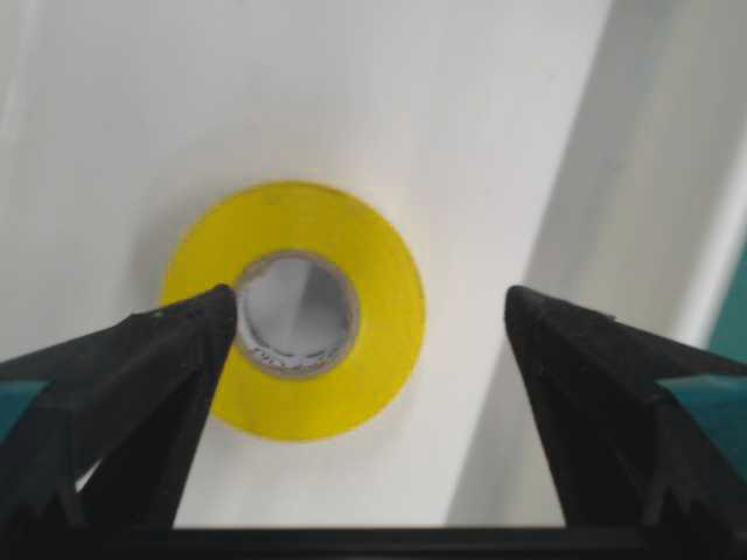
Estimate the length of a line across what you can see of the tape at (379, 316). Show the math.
Actual size ≈ 7.4 cm
Opposite edges: (244, 189), (356, 426)
Apparent size = sqrt((356 - 244)^2 + (426 - 189)^2) = 262 px
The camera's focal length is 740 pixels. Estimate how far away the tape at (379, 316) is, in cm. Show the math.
Distance = focal length * actual size / apparent size = 740 * 7.4 / 262 = 20.9 cm
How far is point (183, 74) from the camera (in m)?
0.219
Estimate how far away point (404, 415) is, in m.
0.236
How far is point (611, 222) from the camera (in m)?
0.222
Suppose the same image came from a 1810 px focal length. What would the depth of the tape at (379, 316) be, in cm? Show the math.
Distance = focal length * actual size / apparent size = 1810 * 7.4 / 262 = 51.1 cm
